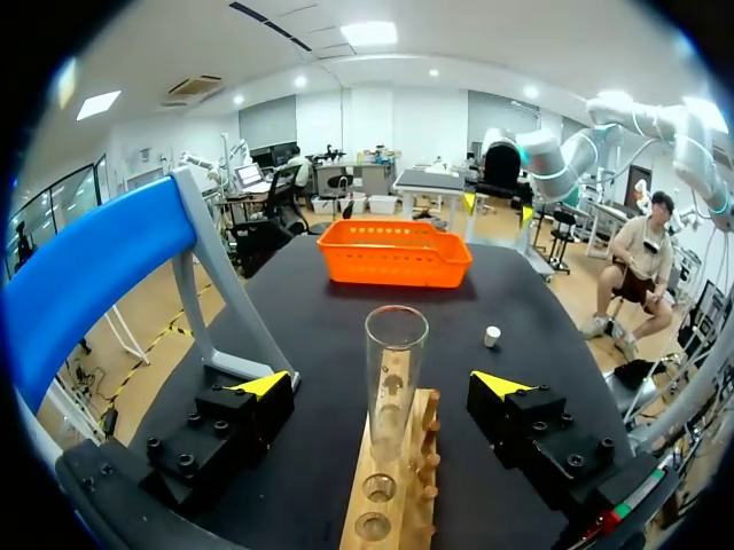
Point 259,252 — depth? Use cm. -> 159.2 centimeters
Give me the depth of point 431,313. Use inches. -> 16.1 inches
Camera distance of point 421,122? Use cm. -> 411.2 centimeters
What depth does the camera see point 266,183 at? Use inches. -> 76.3 inches
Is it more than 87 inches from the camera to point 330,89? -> Yes
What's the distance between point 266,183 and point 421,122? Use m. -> 3.782 meters
